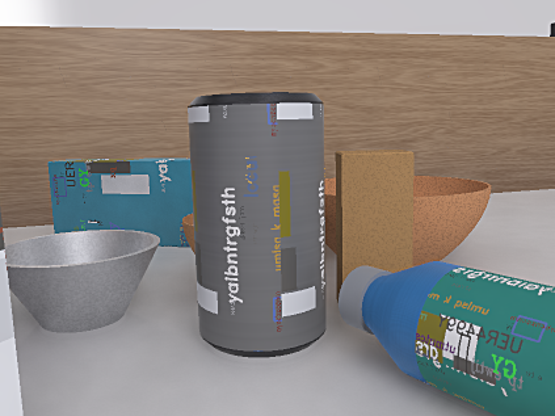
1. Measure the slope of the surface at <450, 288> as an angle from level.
around 32 degrees
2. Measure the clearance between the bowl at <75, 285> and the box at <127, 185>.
around 13 cm
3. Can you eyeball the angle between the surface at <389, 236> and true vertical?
around 0 degrees
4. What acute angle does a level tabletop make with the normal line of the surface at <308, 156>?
around 0 degrees
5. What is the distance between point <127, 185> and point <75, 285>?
around 23 cm
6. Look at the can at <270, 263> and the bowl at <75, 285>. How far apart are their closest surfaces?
around 3 cm
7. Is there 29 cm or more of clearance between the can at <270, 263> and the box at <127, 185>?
no
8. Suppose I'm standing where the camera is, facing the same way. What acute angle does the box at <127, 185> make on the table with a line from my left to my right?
around 15 degrees
